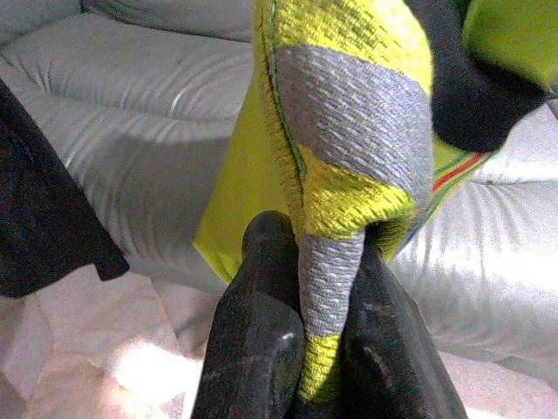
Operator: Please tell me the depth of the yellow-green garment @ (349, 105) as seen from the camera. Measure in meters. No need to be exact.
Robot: 0.06 m.
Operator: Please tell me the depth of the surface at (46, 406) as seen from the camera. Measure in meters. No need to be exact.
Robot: 0.69 m.
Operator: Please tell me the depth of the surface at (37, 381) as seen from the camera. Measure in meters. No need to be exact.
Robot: 0.71 m.
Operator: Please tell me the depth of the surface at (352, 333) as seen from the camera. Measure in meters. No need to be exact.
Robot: 0.06 m.
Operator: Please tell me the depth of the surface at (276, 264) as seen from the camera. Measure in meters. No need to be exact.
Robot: 0.07 m.
